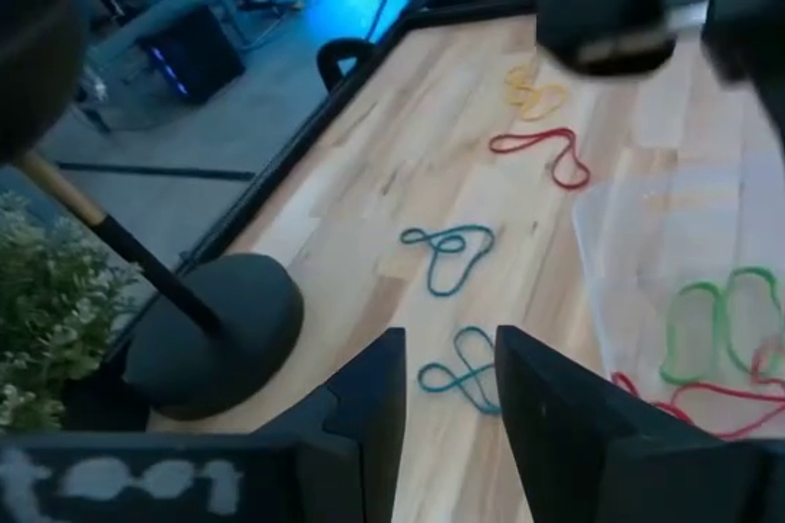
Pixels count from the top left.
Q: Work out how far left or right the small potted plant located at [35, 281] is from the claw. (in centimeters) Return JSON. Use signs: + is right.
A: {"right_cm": -22.8}
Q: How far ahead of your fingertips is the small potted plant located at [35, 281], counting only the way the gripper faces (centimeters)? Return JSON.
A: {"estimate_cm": 15.3}
